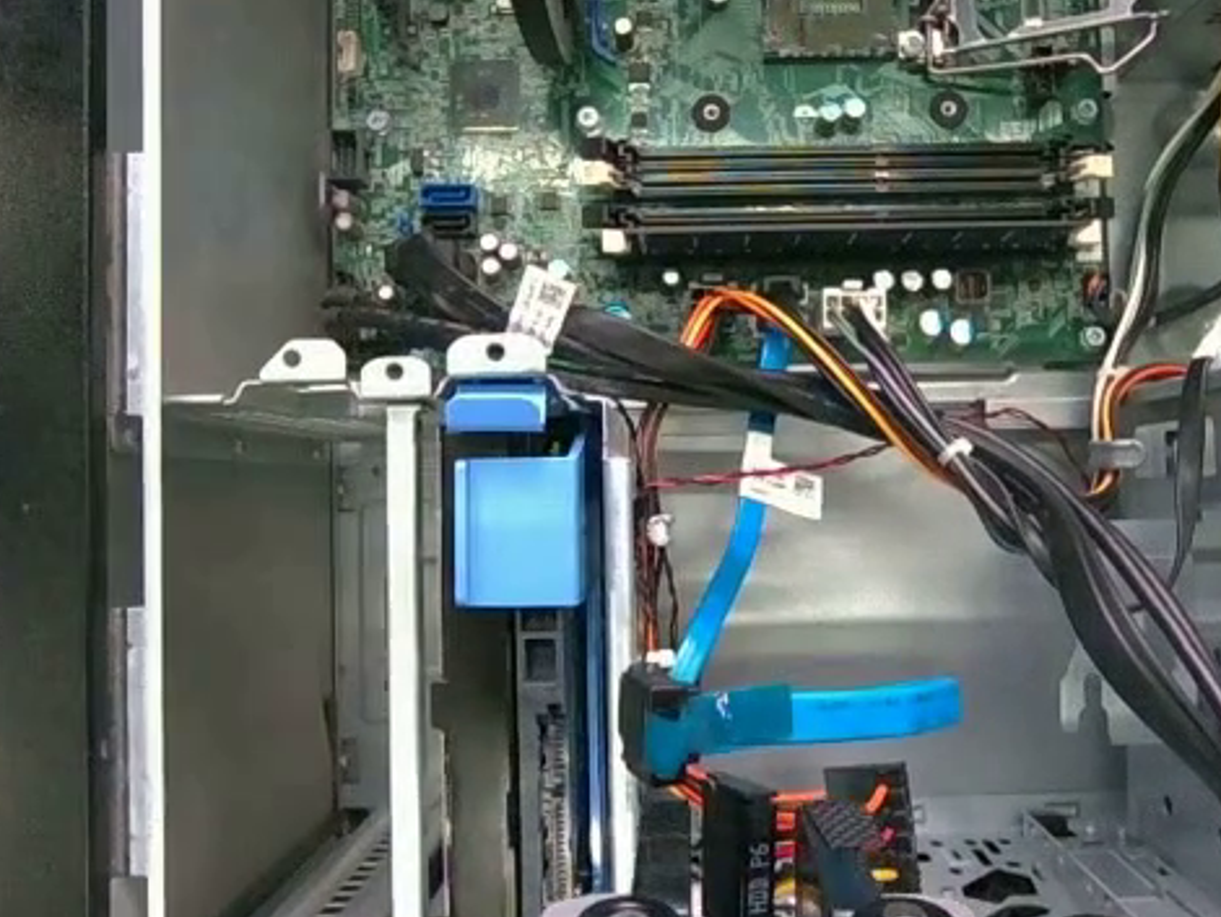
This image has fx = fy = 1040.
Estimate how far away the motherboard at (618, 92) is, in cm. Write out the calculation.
True size ≈ 24.4 cm
Edge pixels: (336, 92), (1105, 92)
Apparent size = 1105 − 336 = 769 px
Distance from the camera = focal length × true size ÷ apparent size = 1040 × 24.4 ÷ 769 = 33.0 cm
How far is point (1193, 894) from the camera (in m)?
0.275
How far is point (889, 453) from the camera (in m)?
0.341
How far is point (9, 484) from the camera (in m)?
0.165
